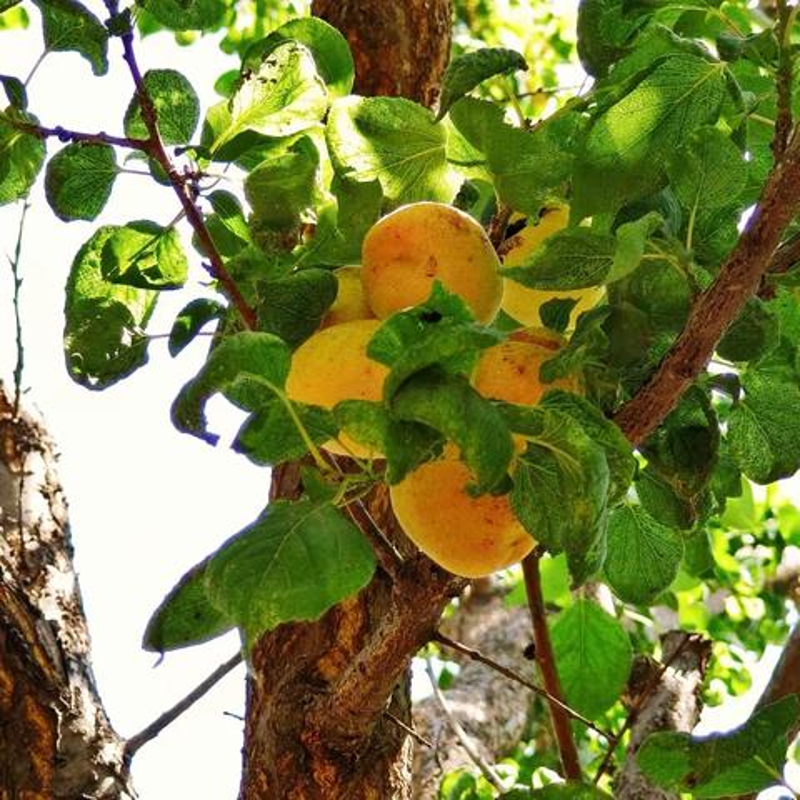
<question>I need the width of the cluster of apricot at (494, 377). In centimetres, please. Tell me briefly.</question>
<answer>8.9 centimeters wide.</answer>
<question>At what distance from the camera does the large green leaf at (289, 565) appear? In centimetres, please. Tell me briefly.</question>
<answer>About 60.2 centimeters from the camera.</answer>
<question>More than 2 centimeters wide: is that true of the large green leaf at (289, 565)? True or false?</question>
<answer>true</answer>
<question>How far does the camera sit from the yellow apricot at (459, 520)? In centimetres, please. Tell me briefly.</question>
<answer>Estimated at 63.5 centimeters.</answer>
